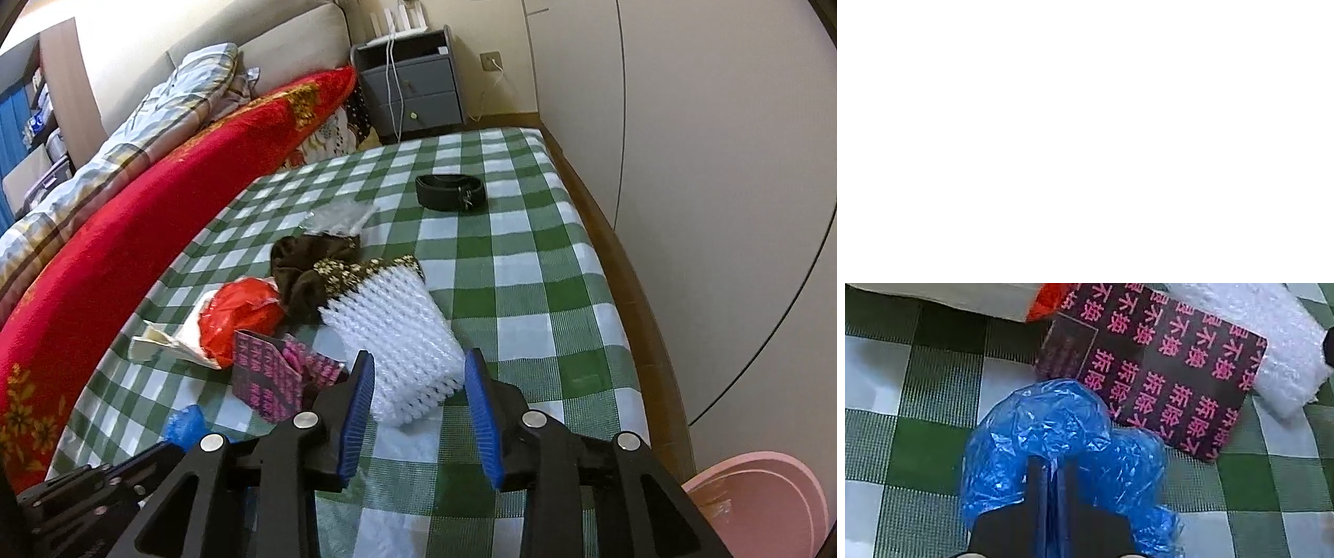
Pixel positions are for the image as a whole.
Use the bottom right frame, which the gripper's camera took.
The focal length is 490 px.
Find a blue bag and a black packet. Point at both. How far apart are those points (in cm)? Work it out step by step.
Blue bag: at (1063, 450), depth ≈ 12.3 cm
Black packet: at (1153, 368), depth ≈ 17.7 cm
Difference in the image plane ≈ 3.9 cm
Depth difference = 17.7 − 12.3 = 5.4 cm
Distance = √(difference in the image plane² + depth difference²) = √(3.9² + 5.4²) = 6.7 cm
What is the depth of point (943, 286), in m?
0.15
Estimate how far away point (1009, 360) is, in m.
0.19
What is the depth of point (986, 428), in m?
0.13
